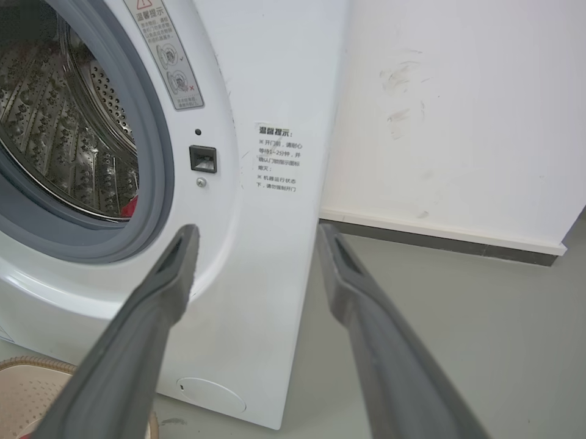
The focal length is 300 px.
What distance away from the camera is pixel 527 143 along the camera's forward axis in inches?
28.97

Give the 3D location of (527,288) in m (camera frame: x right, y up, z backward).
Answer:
(0.598, -0.178, -0.833)

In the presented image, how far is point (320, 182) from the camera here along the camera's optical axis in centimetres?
21.7

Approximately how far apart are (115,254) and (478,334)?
29.57 inches

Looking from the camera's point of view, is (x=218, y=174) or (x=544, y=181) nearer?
(x=218, y=174)

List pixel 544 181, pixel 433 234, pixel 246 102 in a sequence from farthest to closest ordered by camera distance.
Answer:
pixel 433 234
pixel 544 181
pixel 246 102

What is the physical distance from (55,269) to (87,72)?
466mm

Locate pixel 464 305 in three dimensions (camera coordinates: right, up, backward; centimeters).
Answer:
(40.8, -20.7, -77.0)

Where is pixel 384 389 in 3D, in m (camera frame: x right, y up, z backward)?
(0.019, -0.035, -0.064)

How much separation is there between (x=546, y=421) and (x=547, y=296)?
358 millimetres

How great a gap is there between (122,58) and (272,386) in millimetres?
405

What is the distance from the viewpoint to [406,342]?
0.228 ft

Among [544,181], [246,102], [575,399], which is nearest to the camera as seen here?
[246,102]

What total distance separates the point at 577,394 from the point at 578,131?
1.773 feet

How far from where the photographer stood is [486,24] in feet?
2.03

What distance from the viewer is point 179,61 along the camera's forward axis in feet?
0.65

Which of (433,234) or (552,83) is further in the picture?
(433,234)

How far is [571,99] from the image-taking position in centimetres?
66.9

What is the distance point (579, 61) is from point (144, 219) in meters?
0.85

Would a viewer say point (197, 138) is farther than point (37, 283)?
No

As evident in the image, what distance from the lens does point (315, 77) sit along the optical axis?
7.00 inches

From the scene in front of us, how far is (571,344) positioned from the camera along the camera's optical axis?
70.0 cm

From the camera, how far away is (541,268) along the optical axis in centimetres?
89.9
